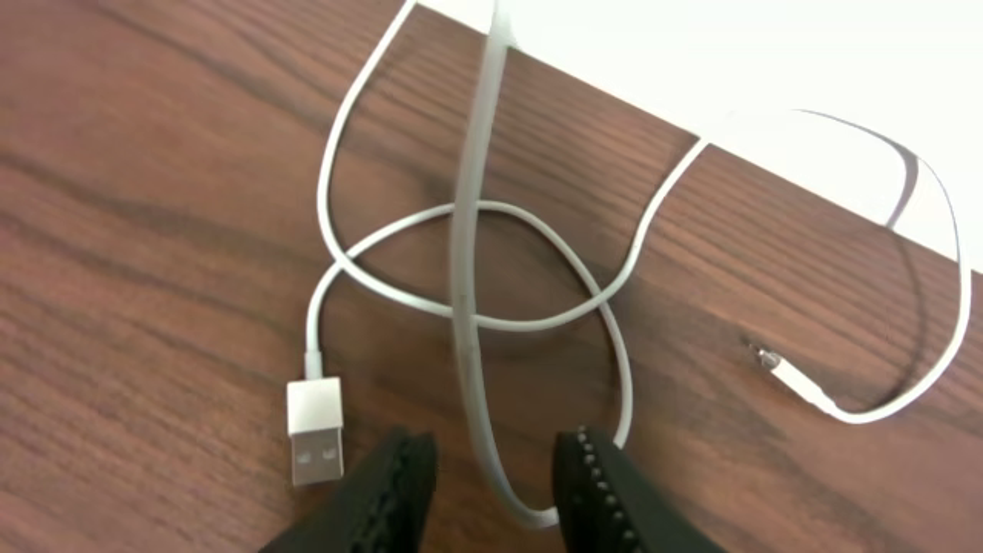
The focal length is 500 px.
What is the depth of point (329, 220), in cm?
16.2
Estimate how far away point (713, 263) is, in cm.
18.2
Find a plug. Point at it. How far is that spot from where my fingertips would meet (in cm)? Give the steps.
Where the fingertips would meet: pixel (490, 454), depth ≈ 9.5 cm
Plug: pixel (315, 423), depth ≈ 13.4 cm
Ahead = object depth - fingertip depth = 13.4 - 9.5 = 3.9 cm
Right of the fingertips ≈ -4.7 cm
Down from the fingertips ≈ 0.5 cm
Distance = √(ahead² + right² + down²) = √(3.9² + (-4.7)² + 0.5²) = 6.1 cm
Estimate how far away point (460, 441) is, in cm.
14.1
